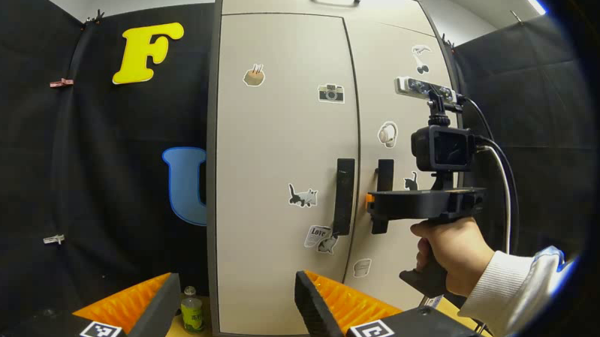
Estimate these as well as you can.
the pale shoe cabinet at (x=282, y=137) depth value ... 0.412 meters
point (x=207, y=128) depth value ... 0.388 meters
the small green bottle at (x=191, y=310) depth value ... 0.535 meters
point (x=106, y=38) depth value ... 0.619 meters
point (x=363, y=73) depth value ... 0.432 meters
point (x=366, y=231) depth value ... 0.447 meters
